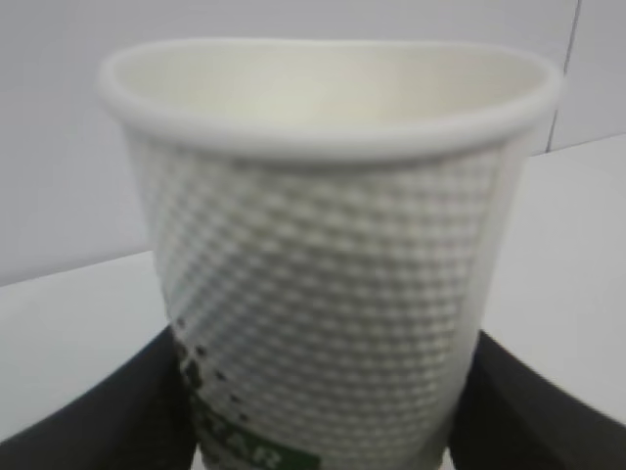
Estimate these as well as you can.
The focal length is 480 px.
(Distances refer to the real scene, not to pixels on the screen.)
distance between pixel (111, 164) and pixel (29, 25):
6.9cm.
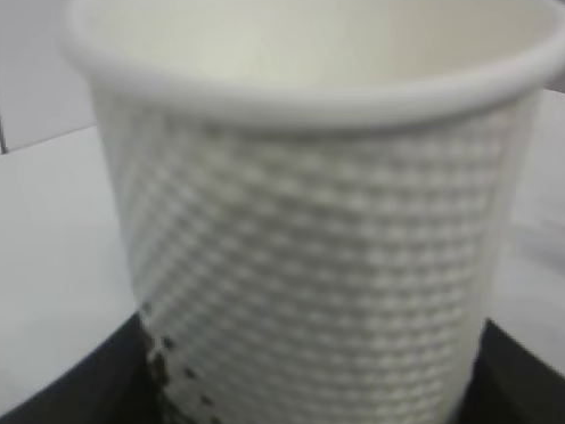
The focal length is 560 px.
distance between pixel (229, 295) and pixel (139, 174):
1.8cm.
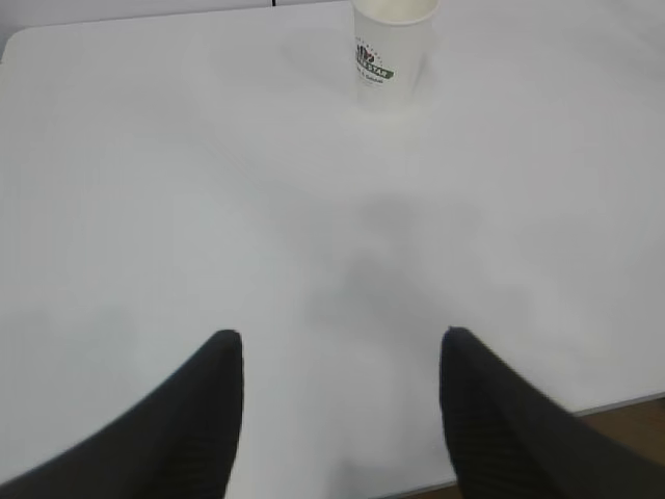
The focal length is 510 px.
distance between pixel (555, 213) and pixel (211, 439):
44.5cm.
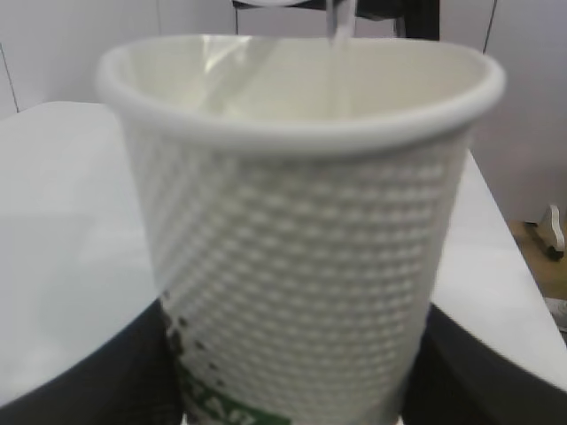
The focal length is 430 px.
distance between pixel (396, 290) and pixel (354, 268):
1.1cm.
